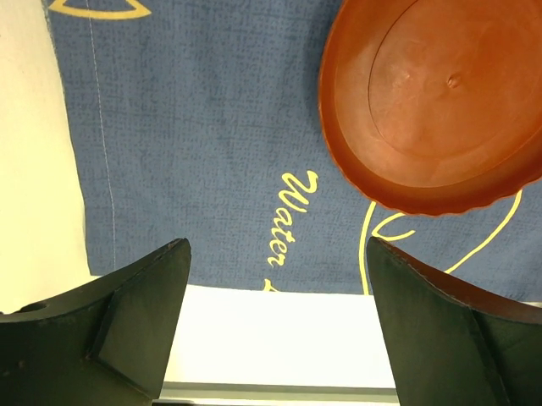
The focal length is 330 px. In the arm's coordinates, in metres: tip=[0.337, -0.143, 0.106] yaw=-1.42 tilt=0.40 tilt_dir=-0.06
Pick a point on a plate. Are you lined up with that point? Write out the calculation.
Plate: pixel (440, 102)
Spot straight below the gripper: (267, 173)
Offset right in the image ~ 0.109 m
Offset up in the image ~ 0.046 m
Image right, in the arm's axes = (cos(yaw), sin(yaw)) = (cos(-1.42), sin(-1.42)) = (0.150, -0.989)
Image up, in the arm's axes = (-sin(yaw), cos(yaw)) = (0.989, 0.150)
Move = offset right * image right + offset up * image up = 0.109 * (0.150, -0.989) + 0.046 * (0.989, 0.150) = (0.062, -0.101) m
Goal = tip + move = (0.337, -0.143) + (0.062, -0.101) = (0.399, -0.244) m
Length of the move = sqrt(0.062**2 + (-0.101)**2) = 0.119 m
Lined up (within 0.02 m)? 0.119 >= 0.02, so no
